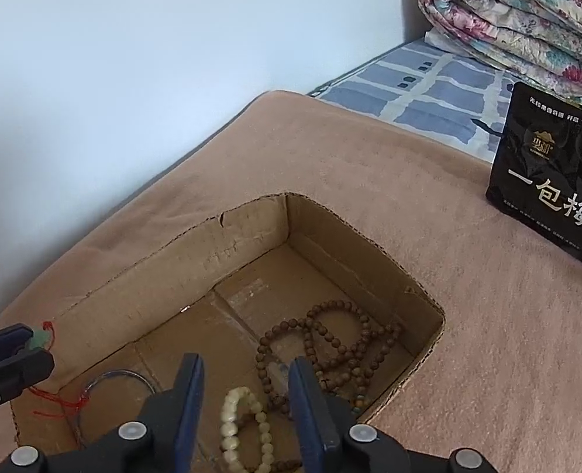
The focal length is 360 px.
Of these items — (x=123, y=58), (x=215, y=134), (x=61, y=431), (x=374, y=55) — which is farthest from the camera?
(x=374, y=55)

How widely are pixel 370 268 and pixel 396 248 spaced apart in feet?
0.286

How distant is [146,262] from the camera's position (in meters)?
0.240

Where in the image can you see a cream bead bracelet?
(245, 437)

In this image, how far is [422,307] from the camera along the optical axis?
219 millimetres

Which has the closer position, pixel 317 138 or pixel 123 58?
pixel 123 58

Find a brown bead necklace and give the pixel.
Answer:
[326, 343]

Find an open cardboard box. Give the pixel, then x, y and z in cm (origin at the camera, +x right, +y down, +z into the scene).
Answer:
[379, 261], at (6.1, 1.6, 24.3)

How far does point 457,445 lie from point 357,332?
11.5 cm

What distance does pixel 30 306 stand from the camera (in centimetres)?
27.9

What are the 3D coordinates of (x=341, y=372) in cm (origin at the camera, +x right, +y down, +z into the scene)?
(3.6, 9.1, 23.1)

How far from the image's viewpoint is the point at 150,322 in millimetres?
260

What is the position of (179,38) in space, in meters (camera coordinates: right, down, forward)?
(-0.122, -0.237, 0.363)

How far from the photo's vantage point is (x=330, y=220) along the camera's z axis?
0.266m

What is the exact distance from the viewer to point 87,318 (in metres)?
0.220

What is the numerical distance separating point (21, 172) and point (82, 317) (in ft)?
0.573

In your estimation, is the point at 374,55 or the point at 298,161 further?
the point at 374,55

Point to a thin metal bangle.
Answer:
[110, 390]

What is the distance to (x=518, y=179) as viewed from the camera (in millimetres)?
329

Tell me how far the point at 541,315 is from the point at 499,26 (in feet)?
2.756

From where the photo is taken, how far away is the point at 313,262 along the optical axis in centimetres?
30.2
